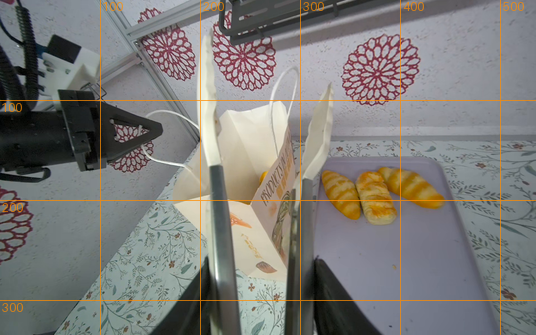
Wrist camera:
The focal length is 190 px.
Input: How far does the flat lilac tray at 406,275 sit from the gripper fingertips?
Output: The fingertips are 36.9 centimetres from the flat lilac tray at 406,275.
